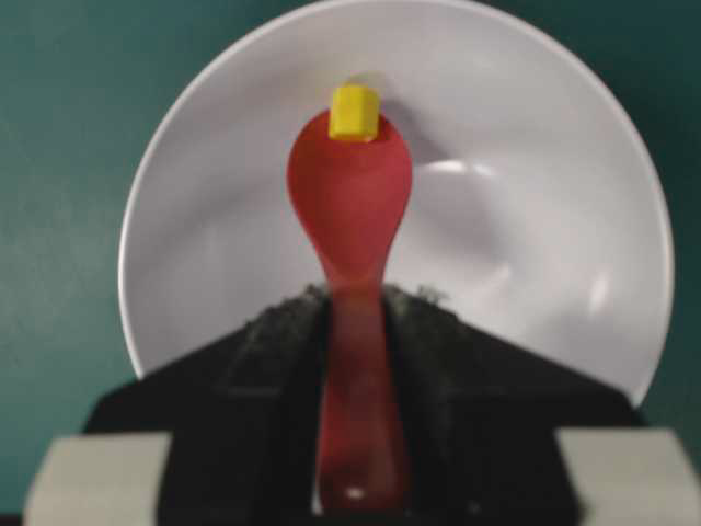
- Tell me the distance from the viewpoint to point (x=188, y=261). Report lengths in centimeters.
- Estimated at 23.5 centimeters.
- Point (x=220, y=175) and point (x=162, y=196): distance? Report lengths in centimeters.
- I get 2.3 centimeters.
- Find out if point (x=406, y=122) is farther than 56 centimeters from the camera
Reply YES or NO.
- NO.
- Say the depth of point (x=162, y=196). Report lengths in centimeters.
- About 22.4 centimeters from the camera.
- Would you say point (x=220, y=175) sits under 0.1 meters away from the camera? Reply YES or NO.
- NO.
